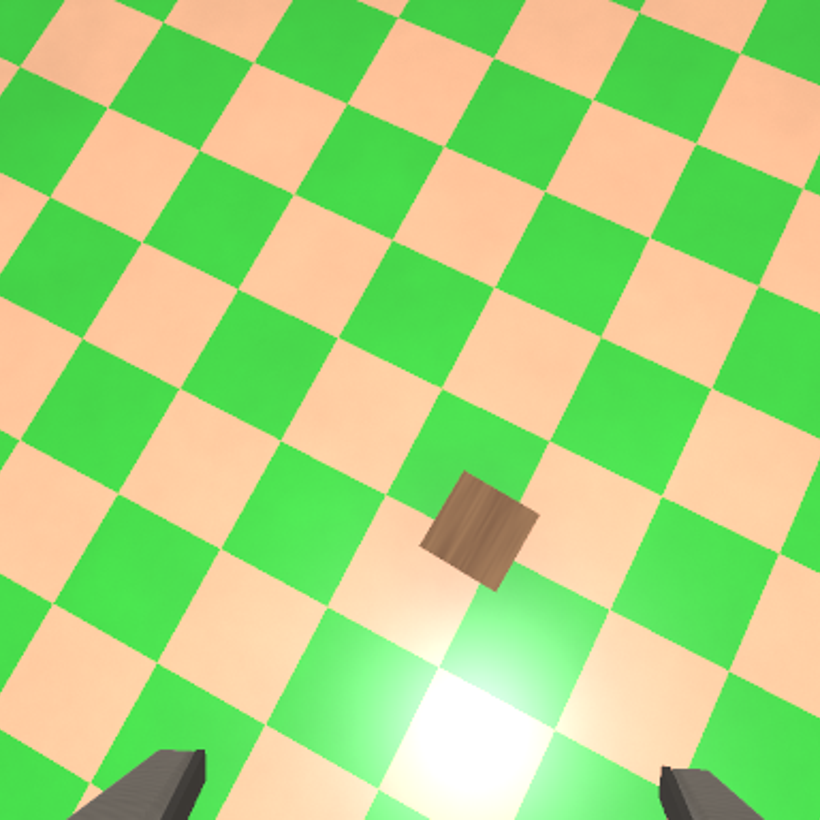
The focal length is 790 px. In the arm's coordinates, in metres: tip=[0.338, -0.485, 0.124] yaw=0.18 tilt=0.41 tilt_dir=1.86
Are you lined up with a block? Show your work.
Block: at (479, 530)
Spot straight below the gripper: (458, 668)
Gap right in the picture ≈ 0.008 m
Gap up in the picture ≈ 0.053 m
Picture right, in the arm's axes = (cos(yaw), sin(yaw)) = (cos(0.18), sin(0.18)) = (0.984, 0.179)
Picture up, in the arm's axes = (-sin(yaw), cos(yaw)) = (-0.179, 0.984)
Move = gap right * picture right + gap up * picture up = 0.008 * (0.984, 0.179) + 0.053 * (-0.179, 0.984) = (-0.002, 0.054) m
New position = tip + move = (0.338, -0.485) + (-0.002, 0.054) = (0.336, -0.431) m
Distance to move = sqrt((-0.002)^2 + 0.054^2) = 0.054 m
Lined up (within 0.02 m)? 0.054 >= 0.02, so no
